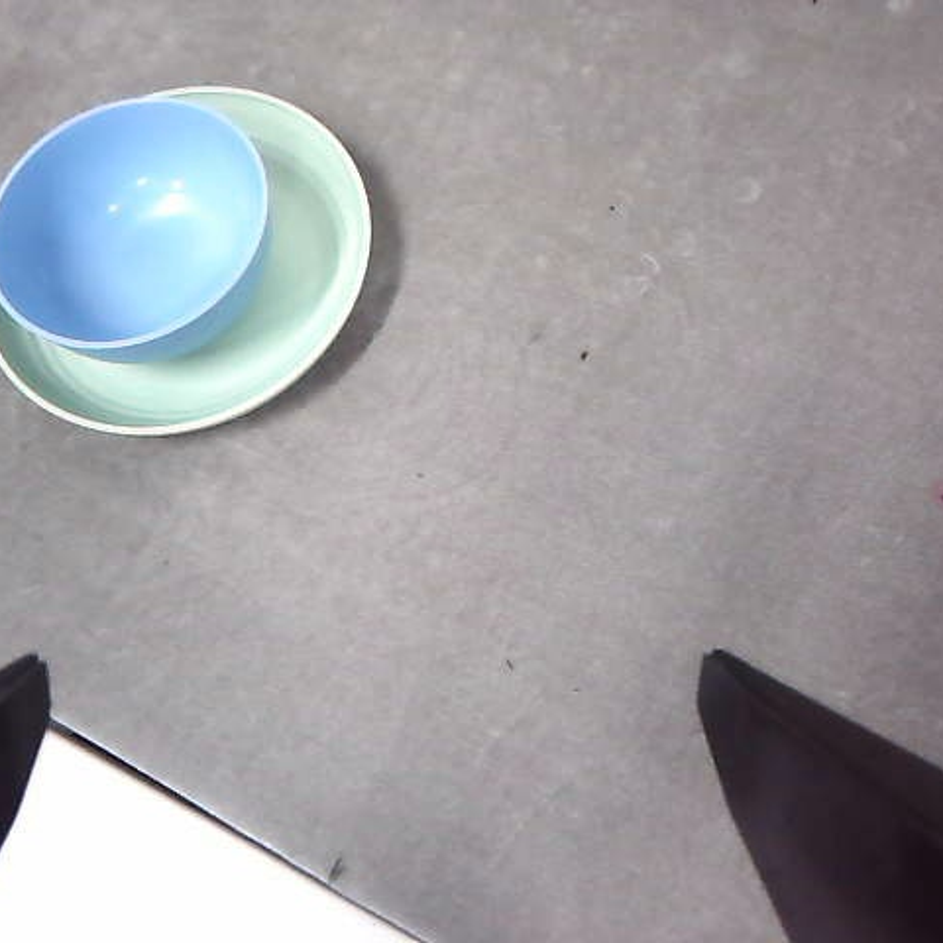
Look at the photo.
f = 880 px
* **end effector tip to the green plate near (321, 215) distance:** 36cm
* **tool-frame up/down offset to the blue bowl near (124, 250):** 1cm up
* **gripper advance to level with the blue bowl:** 37cm
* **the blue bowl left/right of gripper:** left
